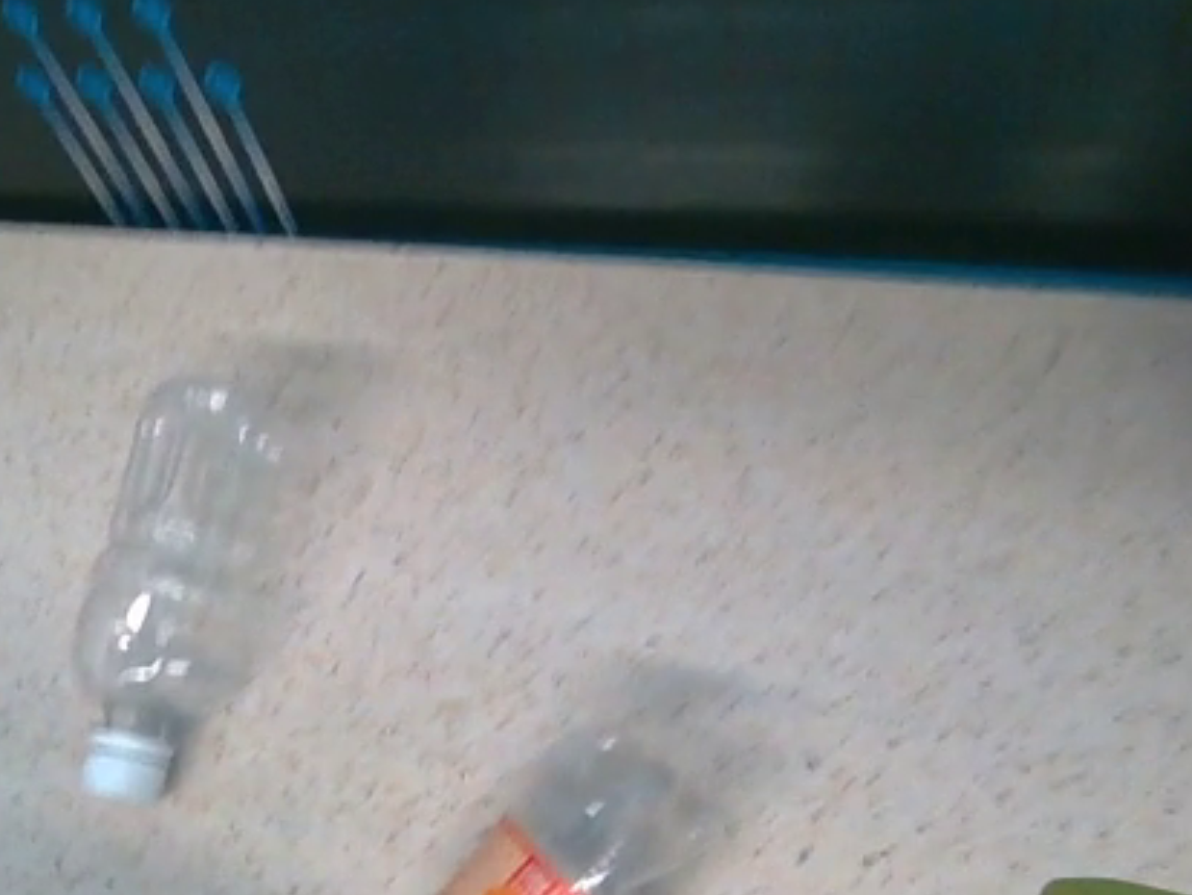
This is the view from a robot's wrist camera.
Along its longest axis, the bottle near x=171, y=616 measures 15.9 cm.
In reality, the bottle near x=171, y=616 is 7.3 cm wide.
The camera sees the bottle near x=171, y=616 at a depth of 41.3 cm.
